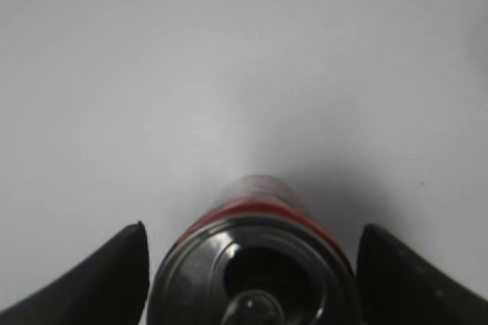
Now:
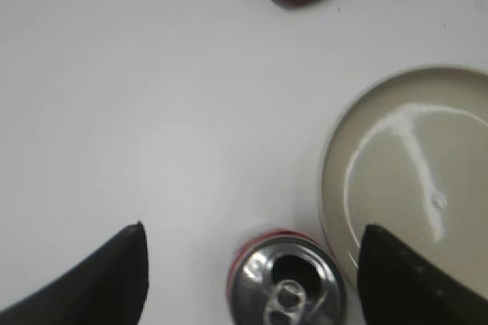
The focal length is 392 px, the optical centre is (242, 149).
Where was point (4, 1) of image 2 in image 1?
[111, 28]
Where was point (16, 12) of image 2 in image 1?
[128, 47]
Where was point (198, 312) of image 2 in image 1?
out of view
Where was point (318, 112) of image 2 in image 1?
out of view
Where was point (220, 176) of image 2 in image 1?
hidden
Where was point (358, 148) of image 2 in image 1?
out of view
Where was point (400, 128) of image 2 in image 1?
out of view
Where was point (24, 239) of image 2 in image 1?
out of view
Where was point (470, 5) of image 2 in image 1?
out of view
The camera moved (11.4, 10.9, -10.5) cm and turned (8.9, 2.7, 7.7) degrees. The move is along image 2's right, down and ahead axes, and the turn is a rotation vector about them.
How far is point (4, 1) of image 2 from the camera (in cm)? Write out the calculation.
Match in image 1: (111, 28)
Lens distortion: small
Corrected for the turn = (111, 28) rotated by (-8.9, -2.7, -7.7) degrees = (84, 110)
Disparity in y = 110 − 1 = 109 px
Pixels from centre = 110 − 149 = -39 px
Depth = (focal length × move down − pixels from centre × move ahead) / disparity = (392 × 10.9 − (-39) × (-10.5)) / 109 = (4272.8 − 409.5) / 109 = 3863.3 / 109 = 35.4 cm
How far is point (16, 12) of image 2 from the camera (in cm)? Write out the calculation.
Match in image 1: (128, 47)
Lens distortion: small
Corrected for the turn = (128, 47) rotated by (-8.9, -2.7, -7.7) degrees = (102, 126)
Disparity in y = 126 − 12 = 114 px
Pixels from centre = 126 − 149 = -23 px
Depth = (focal length × move down − pixels from centre × move ahead) / disparity = (392 × 10.9 − (-23) × (-10.5)) / 114 = (4272.8 − 241.5) / 114 = 4031.3 / 114 = 35.4 cm
